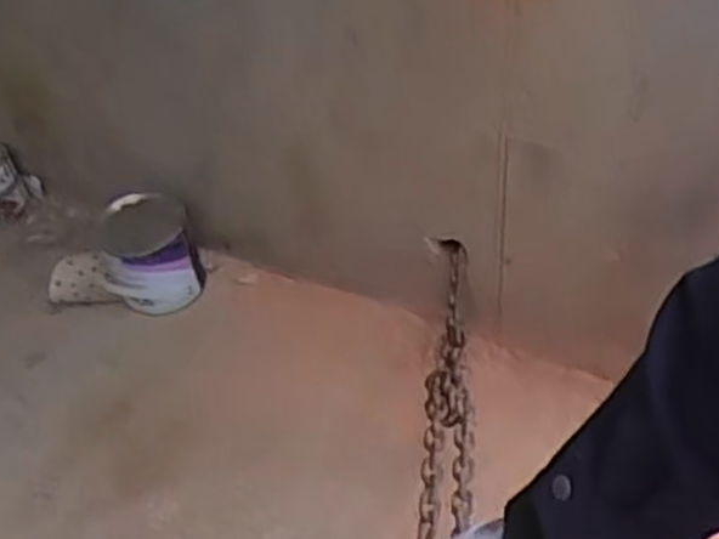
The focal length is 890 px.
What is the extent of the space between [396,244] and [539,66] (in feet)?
1.31

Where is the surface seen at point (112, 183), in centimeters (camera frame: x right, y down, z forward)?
(-45.1, -15.7, 164.5)

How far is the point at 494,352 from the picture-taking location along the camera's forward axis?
4.632 feet

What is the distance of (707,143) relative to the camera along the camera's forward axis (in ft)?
3.29

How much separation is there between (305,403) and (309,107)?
1.515ft

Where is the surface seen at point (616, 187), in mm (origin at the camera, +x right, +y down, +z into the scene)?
(319, -102, 1090)

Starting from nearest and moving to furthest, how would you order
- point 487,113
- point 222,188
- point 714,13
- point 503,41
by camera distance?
point 714,13 < point 503,41 < point 487,113 < point 222,188

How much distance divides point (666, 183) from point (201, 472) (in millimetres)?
777

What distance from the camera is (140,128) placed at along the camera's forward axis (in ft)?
4.78

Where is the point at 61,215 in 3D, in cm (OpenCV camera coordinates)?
(-58.5, -10.6, 177.4)

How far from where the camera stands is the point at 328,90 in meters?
1.25

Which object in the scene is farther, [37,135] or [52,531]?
[37,135]

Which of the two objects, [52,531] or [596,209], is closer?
[596,209]

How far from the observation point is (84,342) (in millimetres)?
1539

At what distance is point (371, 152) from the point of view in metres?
1.32

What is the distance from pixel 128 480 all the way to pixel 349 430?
0.34m

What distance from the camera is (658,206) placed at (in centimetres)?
109.9

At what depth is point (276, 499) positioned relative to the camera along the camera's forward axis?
4.205 feet

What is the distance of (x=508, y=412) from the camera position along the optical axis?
1361mm

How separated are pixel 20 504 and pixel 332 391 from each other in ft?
1.59

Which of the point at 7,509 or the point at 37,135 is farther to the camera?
the point at 37,135

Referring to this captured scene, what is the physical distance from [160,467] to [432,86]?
694mm

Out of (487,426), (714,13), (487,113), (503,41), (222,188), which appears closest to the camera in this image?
(714,13)
